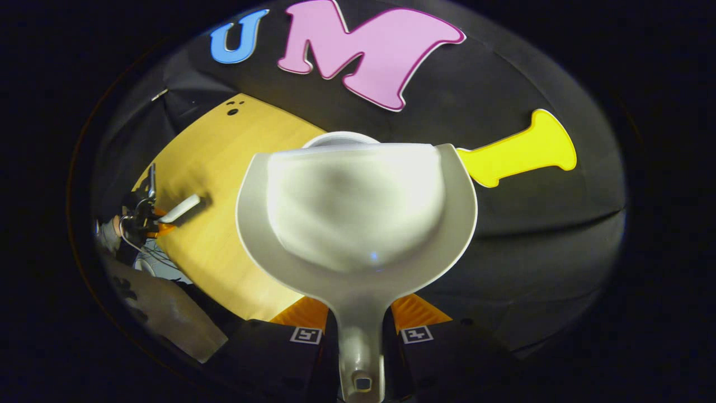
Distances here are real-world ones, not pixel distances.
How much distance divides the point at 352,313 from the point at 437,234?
0.100 meters

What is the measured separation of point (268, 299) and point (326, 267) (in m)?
0.397

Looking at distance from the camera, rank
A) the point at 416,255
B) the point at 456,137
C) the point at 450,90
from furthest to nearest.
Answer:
the point at 456,137, the point at 450,90, the point at 416,255

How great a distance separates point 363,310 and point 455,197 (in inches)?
4.98

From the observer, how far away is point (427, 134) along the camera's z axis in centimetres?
34.1

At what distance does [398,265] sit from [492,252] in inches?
20.09

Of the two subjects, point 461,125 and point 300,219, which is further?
point 461,125

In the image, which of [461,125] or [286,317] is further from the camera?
[461,125]

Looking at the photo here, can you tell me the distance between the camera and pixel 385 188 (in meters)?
0.163

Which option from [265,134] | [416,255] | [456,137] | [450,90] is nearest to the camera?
[416,255]

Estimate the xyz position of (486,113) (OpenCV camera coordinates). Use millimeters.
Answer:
(211, -173, 198)

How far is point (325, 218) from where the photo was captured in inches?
6.28

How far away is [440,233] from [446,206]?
29 mm

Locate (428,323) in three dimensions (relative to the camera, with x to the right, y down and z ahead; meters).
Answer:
(0.040, 0.076, 0.075)

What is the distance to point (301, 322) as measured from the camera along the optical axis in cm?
7.9

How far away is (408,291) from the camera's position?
4.04 inches

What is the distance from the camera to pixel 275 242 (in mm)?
145

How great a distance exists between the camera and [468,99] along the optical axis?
200mm

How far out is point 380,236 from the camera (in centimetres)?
15.4

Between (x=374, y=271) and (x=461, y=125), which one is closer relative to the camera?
(x=374, y=271)

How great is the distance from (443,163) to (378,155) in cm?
6.6

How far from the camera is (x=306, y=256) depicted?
14.7 centimetres

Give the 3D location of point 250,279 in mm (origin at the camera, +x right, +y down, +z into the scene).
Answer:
(-296, 227, 385)
